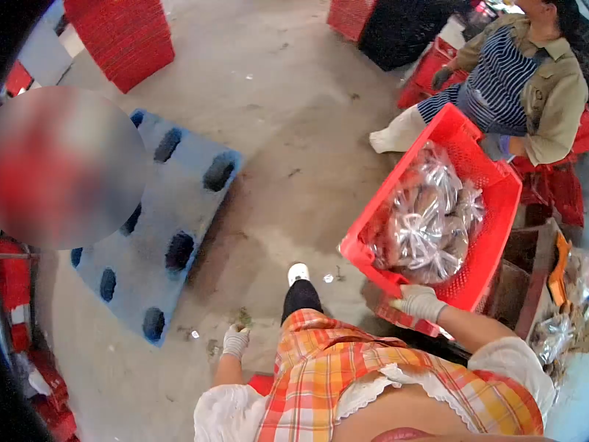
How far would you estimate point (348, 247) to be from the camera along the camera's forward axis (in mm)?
478

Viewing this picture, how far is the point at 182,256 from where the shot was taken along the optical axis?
101.3 centimetres

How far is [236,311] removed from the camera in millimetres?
1205

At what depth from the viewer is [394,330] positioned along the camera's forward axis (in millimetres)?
1058

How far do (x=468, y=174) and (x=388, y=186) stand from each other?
1.489 ft

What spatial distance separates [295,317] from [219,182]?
778 millimetres

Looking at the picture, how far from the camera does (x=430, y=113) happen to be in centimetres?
80.0

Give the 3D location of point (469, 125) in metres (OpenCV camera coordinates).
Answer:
(0.559, -0.318, 0.523)

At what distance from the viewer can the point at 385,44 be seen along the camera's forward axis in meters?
1.277

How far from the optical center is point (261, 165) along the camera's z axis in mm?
1322

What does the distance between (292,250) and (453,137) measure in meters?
0.954

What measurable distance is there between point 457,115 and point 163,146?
55.14 inches

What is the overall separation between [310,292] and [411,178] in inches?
25.67

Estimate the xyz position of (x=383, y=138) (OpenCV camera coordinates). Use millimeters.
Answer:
(495, -473, 1148)

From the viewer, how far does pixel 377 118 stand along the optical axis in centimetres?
131.5

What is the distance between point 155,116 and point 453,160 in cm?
157.5

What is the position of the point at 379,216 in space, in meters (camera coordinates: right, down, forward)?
(0.219, -0.012, 0.558)

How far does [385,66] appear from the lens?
1315mm
